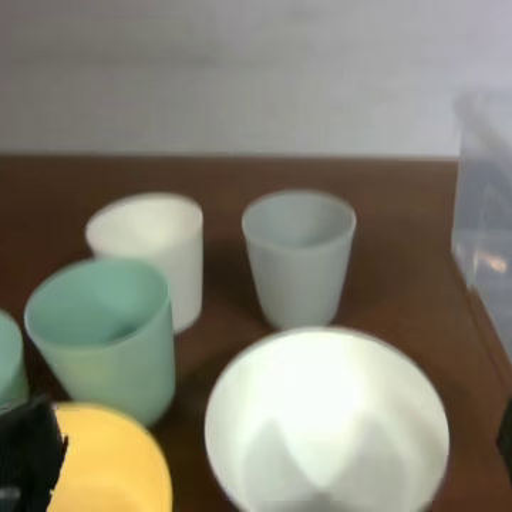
### If I'm looking into the lens and want the green cup at (100,327) moved next to the grey cup at (299,221), do I move it to my right or left?
Left

### Would moving the gripper right in the camera's view bring it closer to the green cup at (100,327)?
No

### In which direction, rightward or leftward from the camera, would a sideways sweep of the white cup at (147,226) bring it into contact with the grey cup at (299,221)?
Rightward

